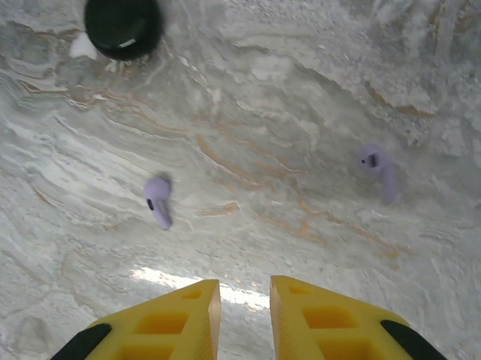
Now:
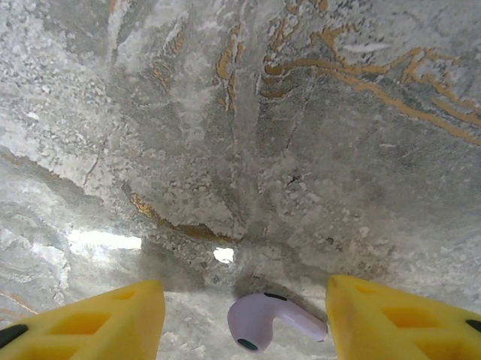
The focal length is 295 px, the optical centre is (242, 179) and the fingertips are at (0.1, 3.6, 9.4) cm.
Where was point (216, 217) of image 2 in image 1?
[420, 100]
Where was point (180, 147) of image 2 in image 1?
[403, 61]
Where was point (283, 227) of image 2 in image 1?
[462, 106]
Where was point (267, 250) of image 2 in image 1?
[451, 121]
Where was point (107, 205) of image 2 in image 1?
[353, 94]
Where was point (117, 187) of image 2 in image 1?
[362, 84]
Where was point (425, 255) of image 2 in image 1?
out of view
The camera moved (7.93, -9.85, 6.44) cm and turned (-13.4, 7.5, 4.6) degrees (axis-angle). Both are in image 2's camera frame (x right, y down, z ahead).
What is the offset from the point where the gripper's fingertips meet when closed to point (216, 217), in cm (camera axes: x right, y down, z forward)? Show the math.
Same point in image 1: (420, 100)
Lens distortion: small
With the camera's turn undone = (420, 100) rotated by (13.4, -7.5, -4.6) degrees = (376, 15)
Shift in y = 15 - 217 = -202 px
Pixels from centre = 15 - 179 = -164 px
Depth = (focal length × move down - pixels from centre × move ahead) / shift = (295 × (-9.85) - (-164) × 6.44) / (-202) = (-2905.75 - (-1056.16)) / (-202) = -1849.59 / (-202) = 9.2 cm
Right of the camera = (x - centre x) × depth / focal length = (216 - 242) × 9.2 / 295 = -0.8 cm
Down from the camera = (y - centre y) × depth / focal length = (217 - 179) × 9.2 / 295 = 1.2 cm
From the fingertips = (right, down, depth) - fingertips = (-0.8, 1.2, 9.2) - (0.1, 3.6, 9.4) = (-0.9, -2.4, -0.2) cm
Between the fingers? no
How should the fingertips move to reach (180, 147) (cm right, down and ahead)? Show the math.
Same point in image 1: (403, 61)
Lens distortion: small
With the camera's turn undone = (403, 61) rotated by (13.4, -7.5, -4.6) degrees = (360, -31)
Shift in x = 360 - 180 = 180 px
Pixels from centre = 360 - 242 = 118 px
Depth = (focal length × move right - pixels from centre × move ahead) / shift = (295 × 7.93 - 118 × 6.44) / 180 = (2339.35 - 759.92) / 180 = 1579.43 / 180 = 8.8 cm
Right of the camera = (x - centre x) × depth / focal length = (180 - 242) × 8.8 / 295 = -1.8 cm
Down from the camera = (y - centre y) × depth / focal length = (147 - 179) × 8.8 / 295 = -1.0 cm
From the fingertips = (right, down, depth) - fingertips = (-1.8, -1.0, 8.8) - (0.1, 3.6, 9.4) = (-1.9, -4.6, -0.6) cm
Between the fingers? no
